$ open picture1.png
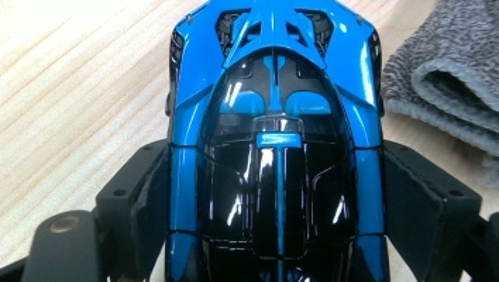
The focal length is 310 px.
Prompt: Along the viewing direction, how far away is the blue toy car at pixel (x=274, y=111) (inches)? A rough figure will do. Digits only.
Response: 3

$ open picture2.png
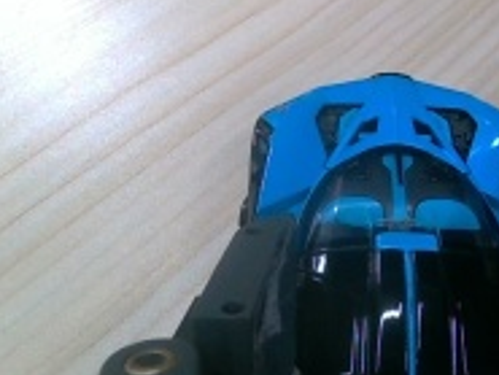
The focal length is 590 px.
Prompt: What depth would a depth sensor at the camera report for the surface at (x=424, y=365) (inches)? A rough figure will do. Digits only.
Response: 3

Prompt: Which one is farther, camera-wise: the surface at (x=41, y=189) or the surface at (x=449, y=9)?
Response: surface at (x=449, y=9)

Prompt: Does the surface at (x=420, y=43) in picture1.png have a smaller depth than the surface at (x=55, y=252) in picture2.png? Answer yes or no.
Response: Yes

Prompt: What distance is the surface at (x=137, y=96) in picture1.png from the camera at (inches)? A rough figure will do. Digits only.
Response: 5

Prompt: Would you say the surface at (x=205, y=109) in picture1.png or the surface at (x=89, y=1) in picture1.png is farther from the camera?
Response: surface at (x=89, y=1) in picture1.png

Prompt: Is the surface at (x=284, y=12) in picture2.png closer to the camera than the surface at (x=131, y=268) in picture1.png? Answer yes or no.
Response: No

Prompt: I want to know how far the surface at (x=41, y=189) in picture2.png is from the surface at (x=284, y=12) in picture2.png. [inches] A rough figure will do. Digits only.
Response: 4

